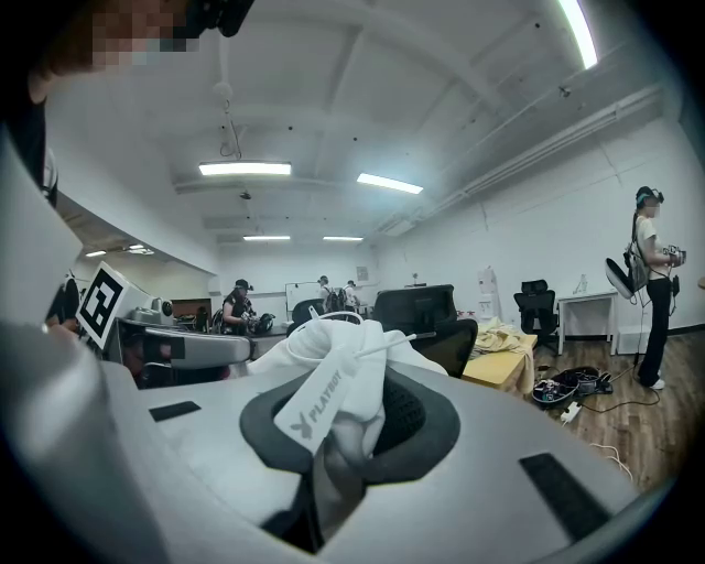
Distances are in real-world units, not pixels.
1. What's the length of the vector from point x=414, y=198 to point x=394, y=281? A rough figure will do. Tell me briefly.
Somewhere around 2.7 meters.
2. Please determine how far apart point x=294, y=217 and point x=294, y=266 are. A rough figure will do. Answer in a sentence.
My estimate is 1.7 meters.
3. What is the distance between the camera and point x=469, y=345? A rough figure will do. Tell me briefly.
Roughly 0.6 meters from the viewpoint.
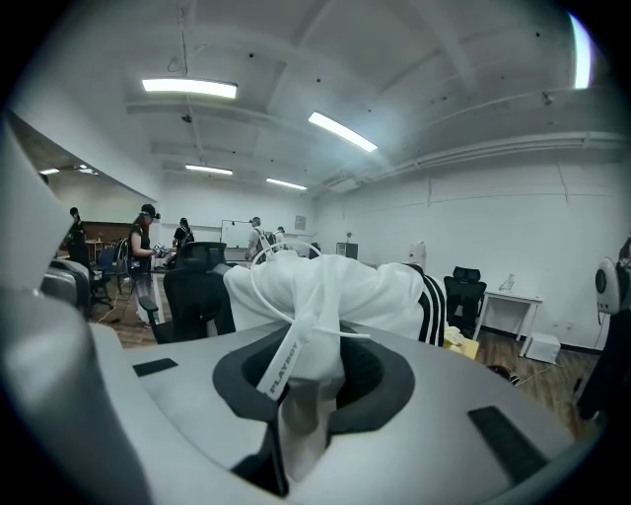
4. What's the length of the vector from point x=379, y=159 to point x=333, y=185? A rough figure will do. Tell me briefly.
Somewhere around 1.5 meters.
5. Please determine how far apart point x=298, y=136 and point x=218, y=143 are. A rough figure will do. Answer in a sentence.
My estimate is 2.1 meters.
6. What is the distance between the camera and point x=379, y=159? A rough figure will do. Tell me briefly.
Roughly 3.1 meters from the viewpoint.
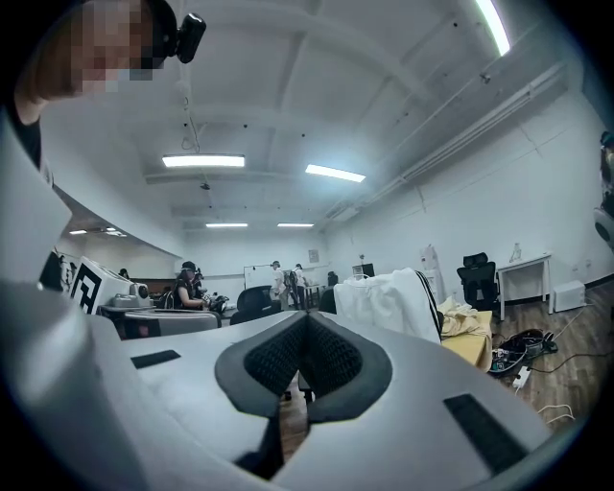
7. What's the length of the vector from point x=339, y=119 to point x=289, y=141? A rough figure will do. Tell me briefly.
Somewhere around 1.1 meters.
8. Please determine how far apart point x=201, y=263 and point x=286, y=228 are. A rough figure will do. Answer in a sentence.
My estimate is 3.5 meters.
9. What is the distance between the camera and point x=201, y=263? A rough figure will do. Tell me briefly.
Roughly 4.6 meters from the viewpoint.
